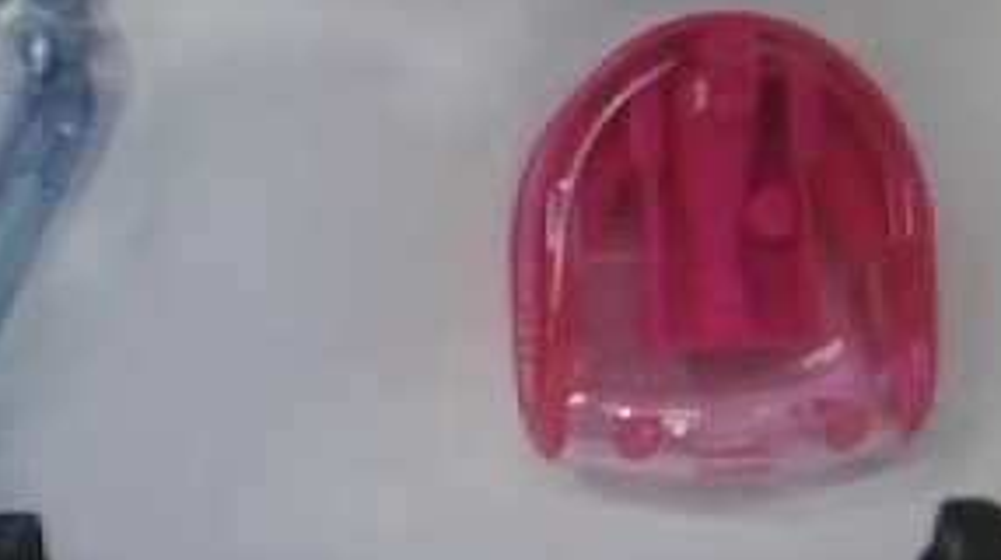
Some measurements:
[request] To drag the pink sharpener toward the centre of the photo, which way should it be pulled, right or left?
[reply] Left.
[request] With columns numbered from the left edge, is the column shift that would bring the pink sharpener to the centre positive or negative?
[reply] Negative.
